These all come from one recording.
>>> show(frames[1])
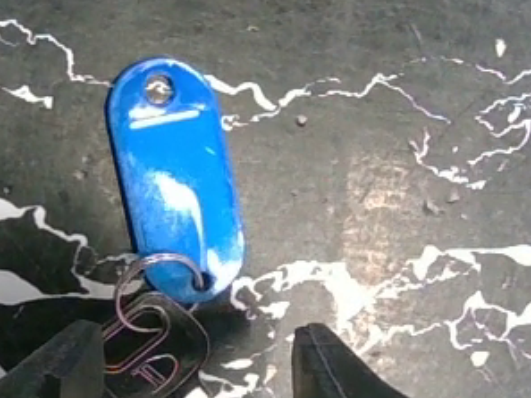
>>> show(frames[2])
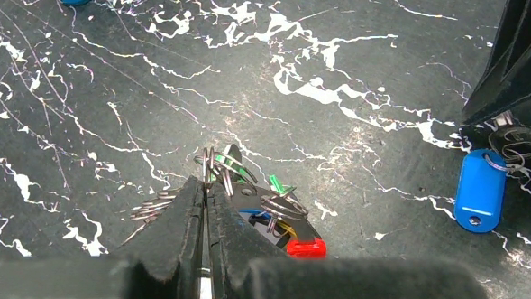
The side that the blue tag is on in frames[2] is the right.
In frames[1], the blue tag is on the left.
